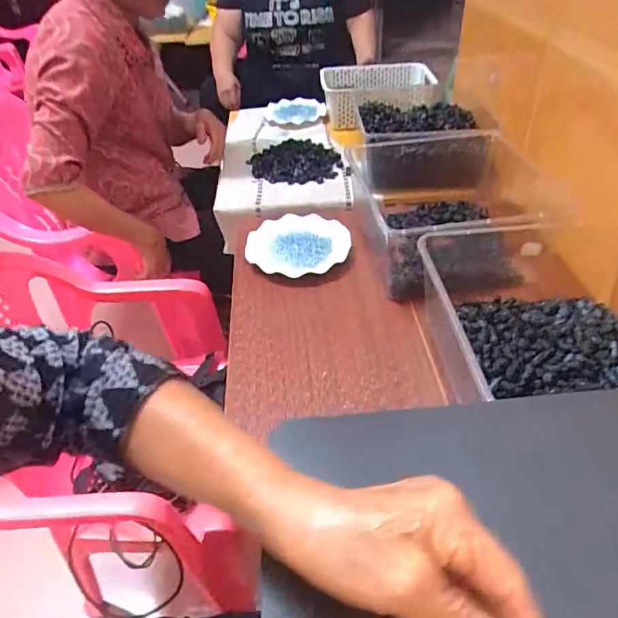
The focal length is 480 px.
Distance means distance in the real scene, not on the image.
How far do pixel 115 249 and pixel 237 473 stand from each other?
925mm

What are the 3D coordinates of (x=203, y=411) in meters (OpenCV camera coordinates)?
(-0.065, 0.063, 0.296)

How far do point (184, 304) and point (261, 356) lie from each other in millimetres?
297

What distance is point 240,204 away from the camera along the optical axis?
1122 mm

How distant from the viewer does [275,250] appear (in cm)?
89.0

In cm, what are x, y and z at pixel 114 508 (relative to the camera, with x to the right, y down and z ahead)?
(-23.6, 24.2, 58.5)

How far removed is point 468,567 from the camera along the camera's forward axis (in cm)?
21.1

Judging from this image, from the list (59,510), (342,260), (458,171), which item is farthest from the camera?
(458,171)

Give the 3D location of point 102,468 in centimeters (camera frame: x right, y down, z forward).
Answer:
(-33.4, 25.8, 78.1)

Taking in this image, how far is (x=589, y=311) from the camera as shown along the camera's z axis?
678mm

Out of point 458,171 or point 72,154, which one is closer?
point 72,154

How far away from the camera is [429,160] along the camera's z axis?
102.2 centimetres

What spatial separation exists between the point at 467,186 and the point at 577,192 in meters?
0.23

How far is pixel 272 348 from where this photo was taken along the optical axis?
2.321 ft

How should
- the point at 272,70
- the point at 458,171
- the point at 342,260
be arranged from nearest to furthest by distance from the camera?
the point at 342,260
the point at 458,171
the point at 272,70

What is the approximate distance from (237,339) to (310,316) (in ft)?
0.39

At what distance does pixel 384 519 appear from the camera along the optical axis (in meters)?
0.22

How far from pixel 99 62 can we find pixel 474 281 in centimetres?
82.8

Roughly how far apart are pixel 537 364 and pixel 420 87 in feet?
3.87

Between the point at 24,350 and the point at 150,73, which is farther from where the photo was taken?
the point at 150,73

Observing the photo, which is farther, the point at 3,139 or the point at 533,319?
the point at 3,139

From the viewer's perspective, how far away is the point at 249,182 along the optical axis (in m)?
1.19

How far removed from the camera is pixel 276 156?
1.19 meters
